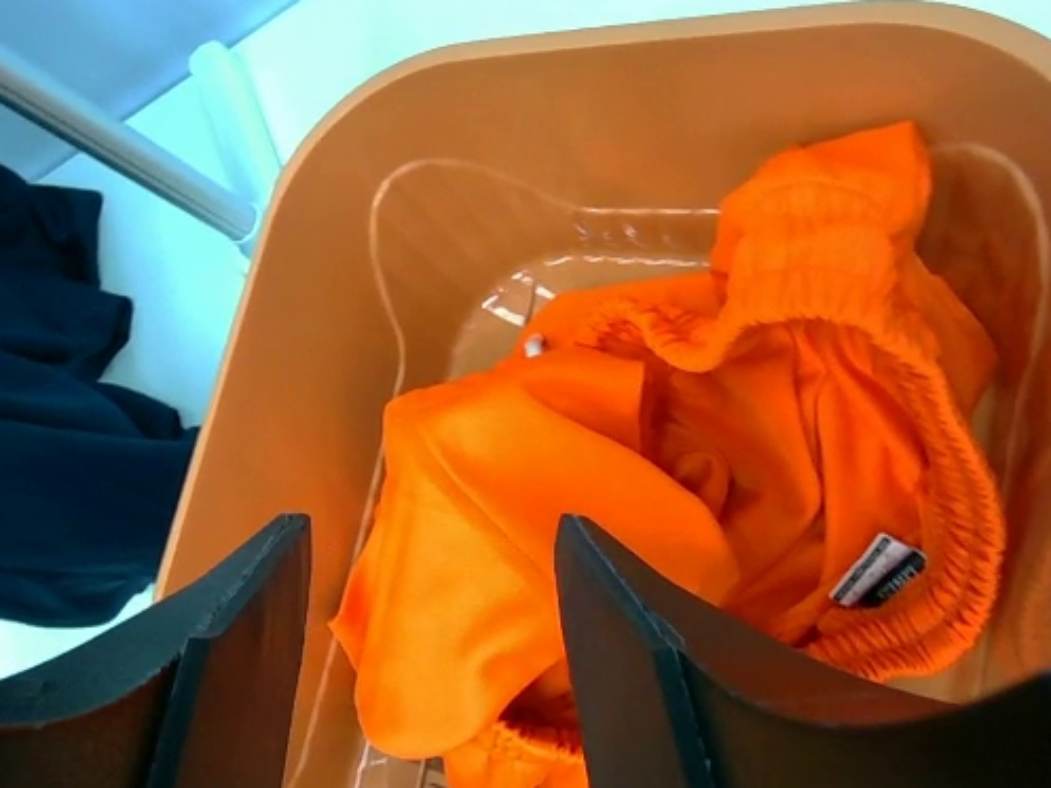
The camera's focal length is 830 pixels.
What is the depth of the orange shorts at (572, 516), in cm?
32.7
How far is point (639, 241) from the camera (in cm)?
38.7
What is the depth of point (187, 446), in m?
0.45
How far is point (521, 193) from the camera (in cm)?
37.0
